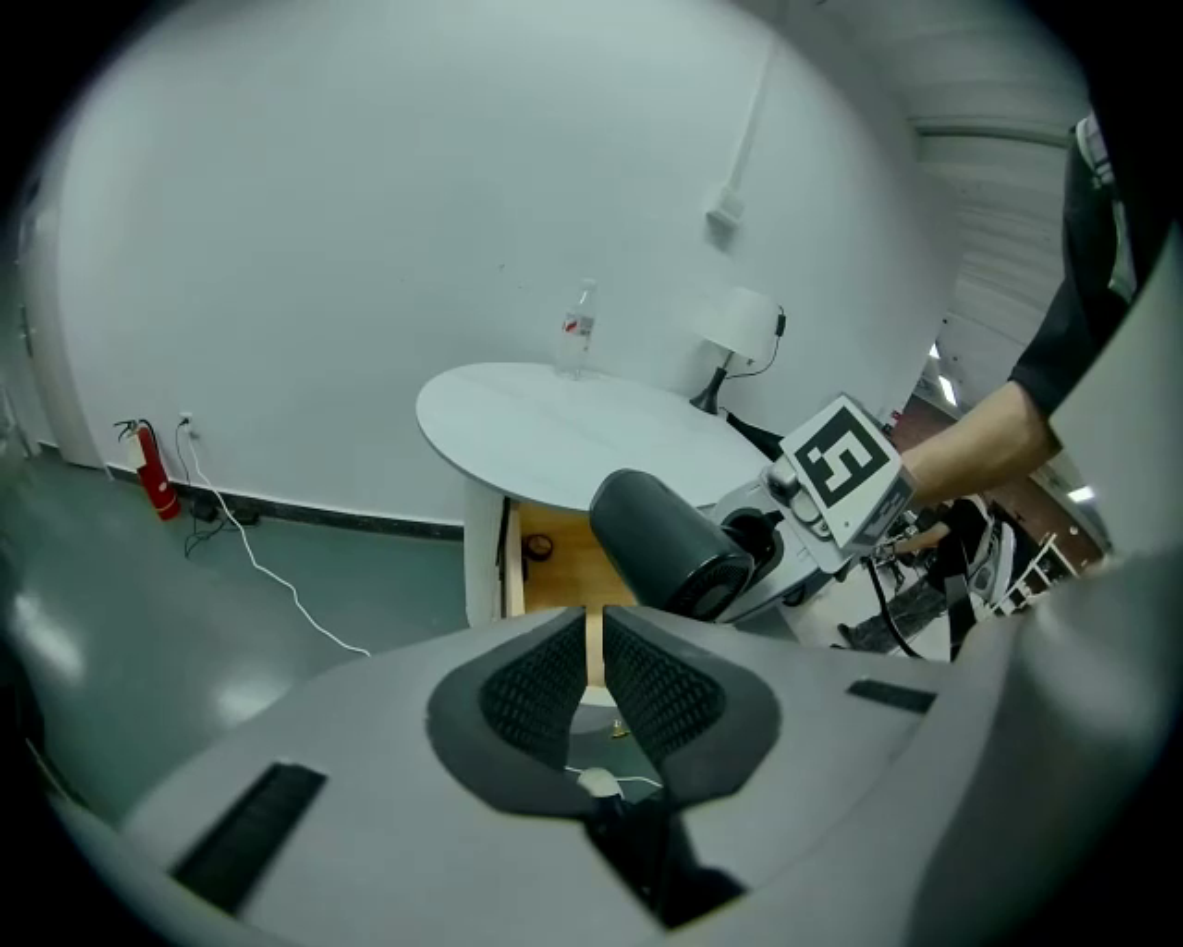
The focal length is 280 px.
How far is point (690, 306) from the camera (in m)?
0.735
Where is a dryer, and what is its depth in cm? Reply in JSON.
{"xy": [664, 542], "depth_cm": 16.1}
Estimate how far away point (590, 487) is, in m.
0.323
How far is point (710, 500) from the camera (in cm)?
38.1
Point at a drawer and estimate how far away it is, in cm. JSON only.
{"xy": [553, 566], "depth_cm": 49.4}
